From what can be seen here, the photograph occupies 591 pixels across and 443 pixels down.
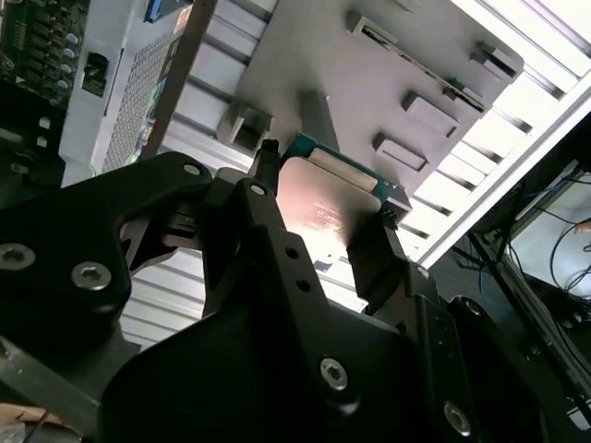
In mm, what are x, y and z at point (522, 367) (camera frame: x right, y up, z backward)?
(60, -39, -95)

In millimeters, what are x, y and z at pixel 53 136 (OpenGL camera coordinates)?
(-219, 76, -330)

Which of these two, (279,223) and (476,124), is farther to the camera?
(476,124)

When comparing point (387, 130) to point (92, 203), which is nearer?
point (92, 203)

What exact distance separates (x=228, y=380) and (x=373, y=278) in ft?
0.27

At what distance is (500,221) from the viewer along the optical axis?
1424mm

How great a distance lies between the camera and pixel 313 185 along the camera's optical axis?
136 mm

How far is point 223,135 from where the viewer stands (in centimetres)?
36.3

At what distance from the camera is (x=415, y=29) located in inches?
12.18

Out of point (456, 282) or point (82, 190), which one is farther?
point (456, 282)

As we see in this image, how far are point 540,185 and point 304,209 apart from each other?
1.31m

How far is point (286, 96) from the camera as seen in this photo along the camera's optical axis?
13.40 inches

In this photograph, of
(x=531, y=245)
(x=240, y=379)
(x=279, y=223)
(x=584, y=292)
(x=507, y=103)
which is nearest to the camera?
(x=240, y=379)

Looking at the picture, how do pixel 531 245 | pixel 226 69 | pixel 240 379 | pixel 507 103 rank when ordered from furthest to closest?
1. pixel 531 245
2. pixel 507 103
3. pixel 226 69
4. pixel 240 379

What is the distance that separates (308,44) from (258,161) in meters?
0.22

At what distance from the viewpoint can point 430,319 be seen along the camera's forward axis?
0.09 metres

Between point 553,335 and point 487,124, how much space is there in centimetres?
100.6

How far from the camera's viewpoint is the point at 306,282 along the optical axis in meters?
0.08

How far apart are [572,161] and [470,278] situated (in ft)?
2.49

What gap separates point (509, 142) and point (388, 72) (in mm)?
158

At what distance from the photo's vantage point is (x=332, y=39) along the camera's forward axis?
313mm

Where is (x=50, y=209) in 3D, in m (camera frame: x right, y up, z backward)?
(-0.048, 0.002, -0.072)

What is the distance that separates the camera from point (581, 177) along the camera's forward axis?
1196 mm
